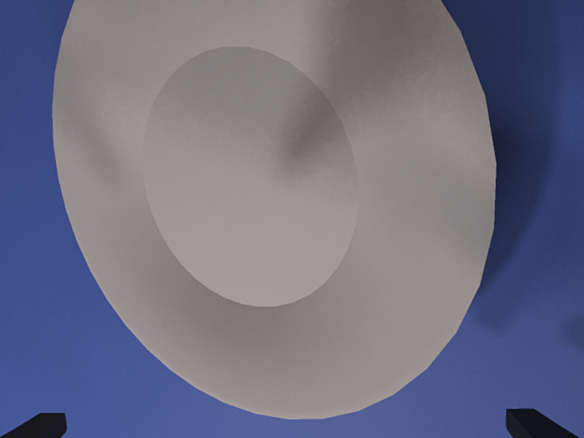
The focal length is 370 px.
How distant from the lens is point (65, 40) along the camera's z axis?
128 millimetres

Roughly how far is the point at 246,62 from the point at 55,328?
0.202 m

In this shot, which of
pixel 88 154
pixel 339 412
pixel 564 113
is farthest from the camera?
pixel 88 154

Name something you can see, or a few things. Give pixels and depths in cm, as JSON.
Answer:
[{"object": "plate", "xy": [278, 189], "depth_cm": 11.8}]

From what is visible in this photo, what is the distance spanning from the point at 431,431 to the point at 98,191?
148mm

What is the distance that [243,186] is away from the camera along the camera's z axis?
4.87 inches

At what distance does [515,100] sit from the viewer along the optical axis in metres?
0.086

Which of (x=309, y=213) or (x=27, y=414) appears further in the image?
(x=27, y=414)

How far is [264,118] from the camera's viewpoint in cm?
11.3

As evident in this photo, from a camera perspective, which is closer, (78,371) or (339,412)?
(339,412)

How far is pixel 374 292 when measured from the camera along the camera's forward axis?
0.340ft

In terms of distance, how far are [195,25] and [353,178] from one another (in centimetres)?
6.7

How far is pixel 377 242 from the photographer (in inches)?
4.01

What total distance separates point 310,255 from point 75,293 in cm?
15.0

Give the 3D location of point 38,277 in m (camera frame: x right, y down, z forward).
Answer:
(-0.147, 0.034, 0.215)

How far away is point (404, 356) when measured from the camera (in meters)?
0.098

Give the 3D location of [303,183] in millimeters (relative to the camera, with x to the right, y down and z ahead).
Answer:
(4, -11, 113)

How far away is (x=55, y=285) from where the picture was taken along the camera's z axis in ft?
0.683
